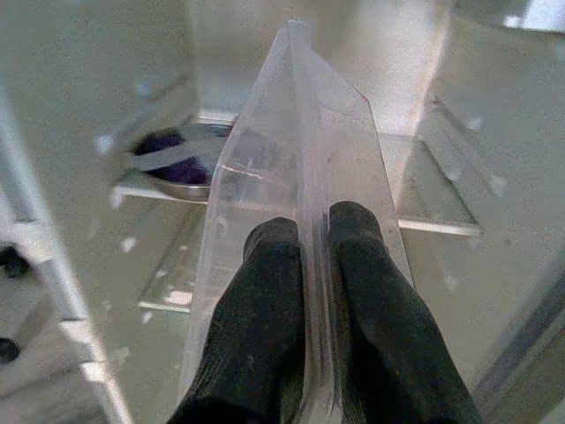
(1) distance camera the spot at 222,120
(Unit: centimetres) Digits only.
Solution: 57.8
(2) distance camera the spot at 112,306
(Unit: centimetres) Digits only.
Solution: 40.8
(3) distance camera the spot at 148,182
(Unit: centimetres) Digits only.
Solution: 36.4
